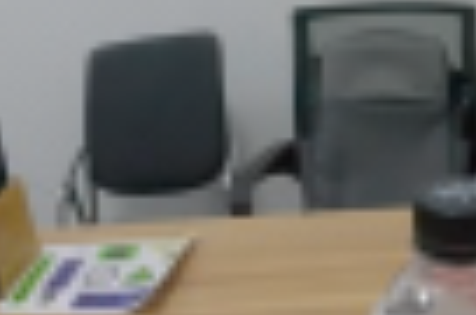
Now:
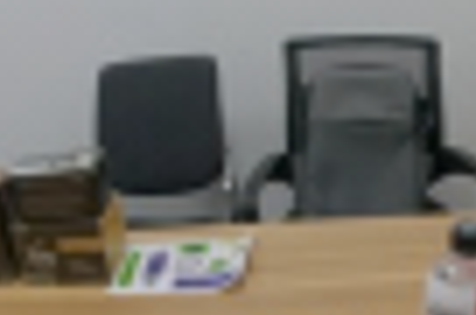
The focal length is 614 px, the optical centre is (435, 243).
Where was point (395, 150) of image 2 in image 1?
[424, 134]
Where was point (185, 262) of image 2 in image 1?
[98, 271]
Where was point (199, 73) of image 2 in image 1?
[198, 53]
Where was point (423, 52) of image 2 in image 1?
[457, 18]
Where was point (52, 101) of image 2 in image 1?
[46, 93]
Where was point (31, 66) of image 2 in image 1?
[23, 55]
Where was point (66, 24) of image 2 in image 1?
[59, 7]
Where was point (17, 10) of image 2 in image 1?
out of view
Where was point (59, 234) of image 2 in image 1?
out of view
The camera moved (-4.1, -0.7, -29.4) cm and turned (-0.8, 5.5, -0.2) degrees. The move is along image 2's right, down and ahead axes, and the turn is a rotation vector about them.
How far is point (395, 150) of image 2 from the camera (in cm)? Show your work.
In image 1: (424, 134)
Lens distortion: small
Corrected for the turn = (424, 134) rotated by (0.8, -5.5, 0.2) degrees = (365, 124)
Shift in x = 365 − 395 = -30 px
Pixels from centre = 365 − 435 = -70 px
Depth = (focal length × move right − pixels from centre × move ahead) ÷ shift = (614 × (-4.1) − (-70) × (-29.4)) ÷ (-30) = (-2517.4 − 2058) ÷ (-30) = -4575.4 ÷ (-30) = 152.5 cm
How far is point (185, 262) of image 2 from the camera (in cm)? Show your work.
In image 1: (98, 271)
Lens distortion: too large to triangulate
Depth ≈ 81.8 cm
